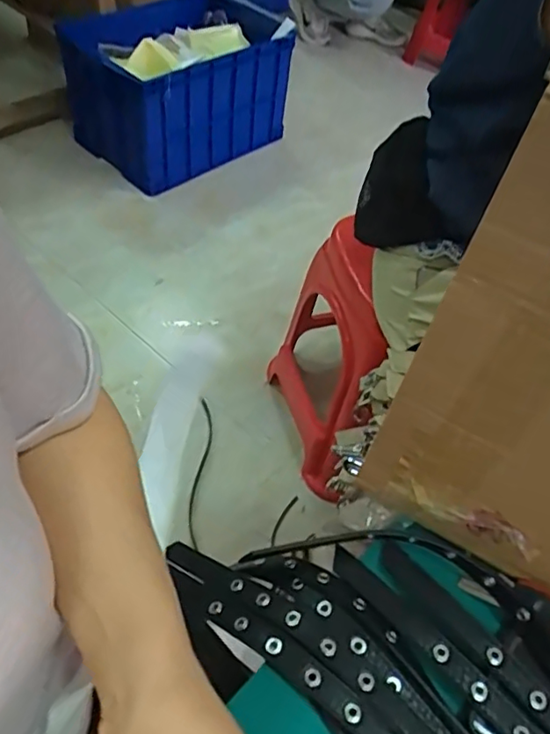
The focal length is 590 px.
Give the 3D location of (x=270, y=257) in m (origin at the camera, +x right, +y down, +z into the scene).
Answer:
(-0.013, -0.307, 1.630)

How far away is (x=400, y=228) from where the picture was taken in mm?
768

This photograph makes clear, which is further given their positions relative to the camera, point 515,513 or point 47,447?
point 515,513

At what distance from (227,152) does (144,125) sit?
306 mm

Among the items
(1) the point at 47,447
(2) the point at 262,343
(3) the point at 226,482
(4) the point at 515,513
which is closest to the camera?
(1) the point at 47,447

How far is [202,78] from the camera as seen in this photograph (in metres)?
1.454

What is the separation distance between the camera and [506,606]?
1.351ft

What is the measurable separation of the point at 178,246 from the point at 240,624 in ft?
4.307

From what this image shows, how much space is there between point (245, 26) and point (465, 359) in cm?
170.7

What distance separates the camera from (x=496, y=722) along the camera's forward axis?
368 mm

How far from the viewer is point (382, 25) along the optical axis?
1943 mm

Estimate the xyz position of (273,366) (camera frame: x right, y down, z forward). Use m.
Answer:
(-0.003, -0.002, 1.327)

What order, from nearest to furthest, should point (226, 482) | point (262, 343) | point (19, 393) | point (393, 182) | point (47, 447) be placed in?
point (19, 393)
point (47, 447)
point (393, 182)
point (226, 482)
point (262, 343)

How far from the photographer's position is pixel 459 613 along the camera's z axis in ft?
1.324

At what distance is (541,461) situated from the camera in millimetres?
357

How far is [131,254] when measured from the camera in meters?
1.641

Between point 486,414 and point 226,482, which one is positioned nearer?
point 486,414

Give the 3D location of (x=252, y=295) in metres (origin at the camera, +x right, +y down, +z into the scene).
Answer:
(-0.061, -0.194, 1.596)

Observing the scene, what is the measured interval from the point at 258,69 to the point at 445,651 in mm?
1645

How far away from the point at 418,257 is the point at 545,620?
0.451 m

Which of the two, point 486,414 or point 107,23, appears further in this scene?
point 107,23

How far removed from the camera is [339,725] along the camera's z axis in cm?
36.4

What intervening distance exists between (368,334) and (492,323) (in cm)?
64.0
